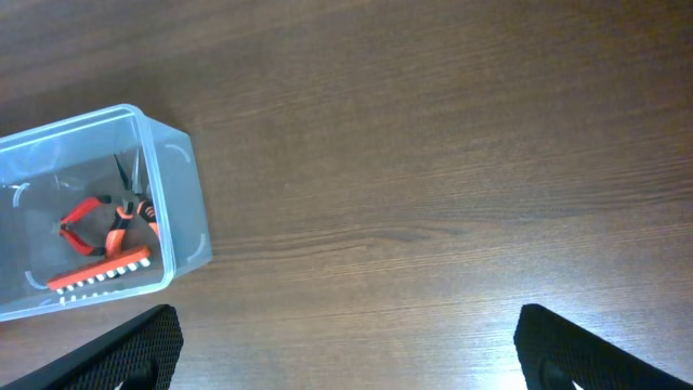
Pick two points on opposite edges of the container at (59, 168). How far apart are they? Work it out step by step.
Physical span ~ 18.7 cm
Edge pixels: (73, 117), (109, 300)
Span in pixels = sqrt((109 - 73)**2 + (300 - 117)**2) = 187 px
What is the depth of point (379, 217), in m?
0.40
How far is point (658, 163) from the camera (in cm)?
35.0
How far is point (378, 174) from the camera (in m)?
0.40
